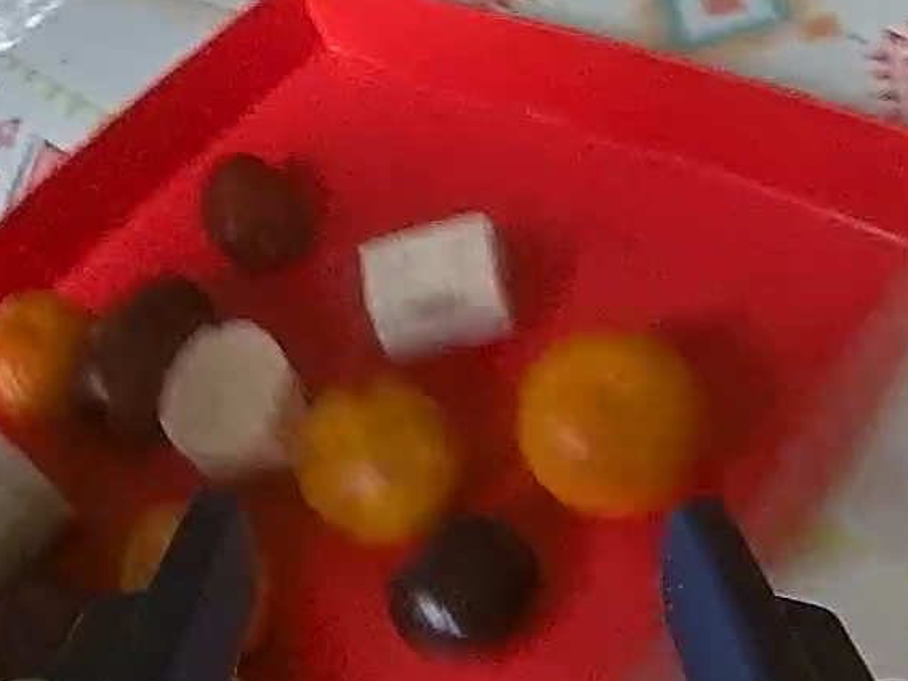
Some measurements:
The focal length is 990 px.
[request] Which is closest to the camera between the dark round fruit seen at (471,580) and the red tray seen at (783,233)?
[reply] The dark round fruit.
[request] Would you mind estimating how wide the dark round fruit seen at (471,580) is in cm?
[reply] Approx. 3 centimetres.
